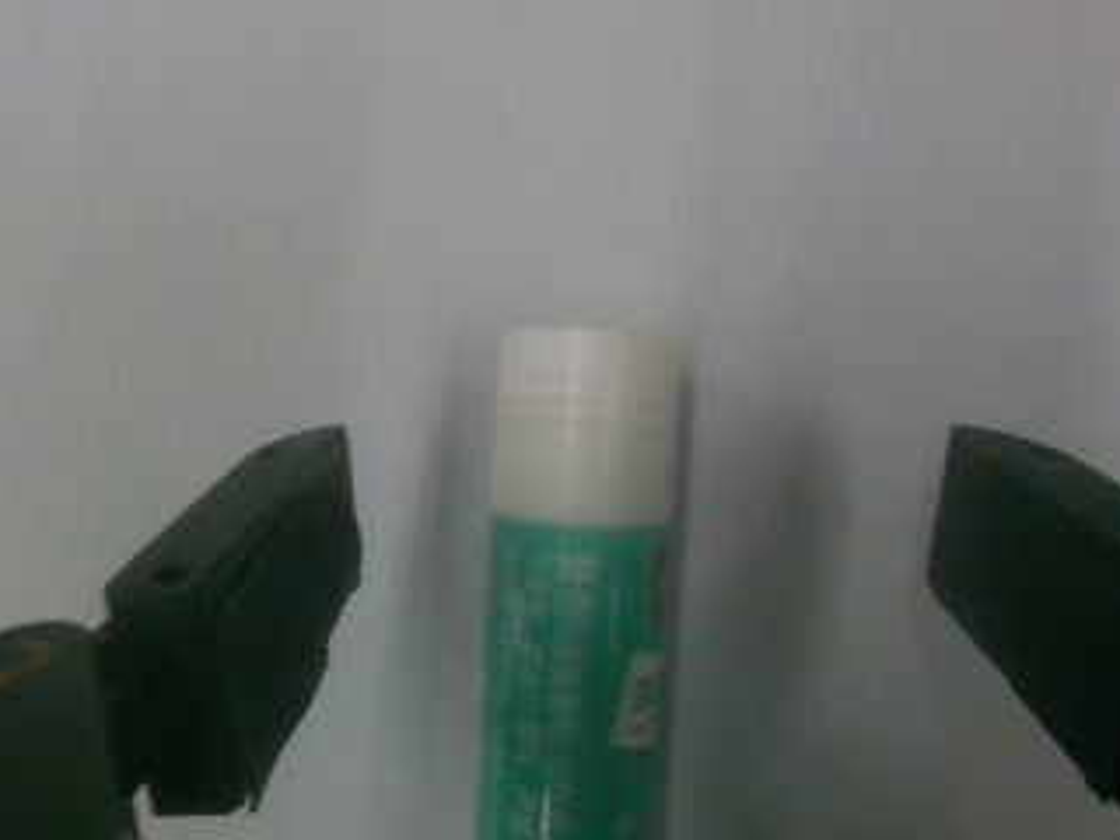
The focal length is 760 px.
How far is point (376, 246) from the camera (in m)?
0.130
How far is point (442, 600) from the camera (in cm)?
12.8
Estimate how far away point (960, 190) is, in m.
0.120
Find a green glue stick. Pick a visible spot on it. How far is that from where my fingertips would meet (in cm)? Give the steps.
Where the fingertips would meet: pixel (632, 470), depth: about 11.4 cm
Green glue stick: pixel (589, 379), depth: about 10.3 cm
Ahead = object depth - fingertip depth = 10.3 - 11.4 = -1.1 cm
Right of the fingertips: about -0.7 cm
Down from the fingertips: about -1.3 cm
Straight-line distance = sqrt(ahead^2 + right^2 + down^2) = sqrt((-1.1)^2 + (-0.7)^2 + (-1.3)^2) = 1.8 cm
